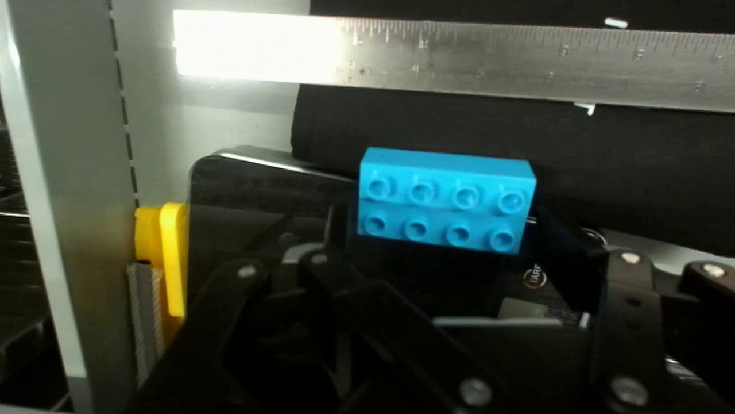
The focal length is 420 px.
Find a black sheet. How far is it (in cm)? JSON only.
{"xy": [631, 163], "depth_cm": 17.3}
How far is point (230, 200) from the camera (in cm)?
19.9
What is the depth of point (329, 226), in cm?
14.2
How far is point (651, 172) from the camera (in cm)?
17.2
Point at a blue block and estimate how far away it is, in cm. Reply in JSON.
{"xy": [440, 199], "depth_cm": 15.5}
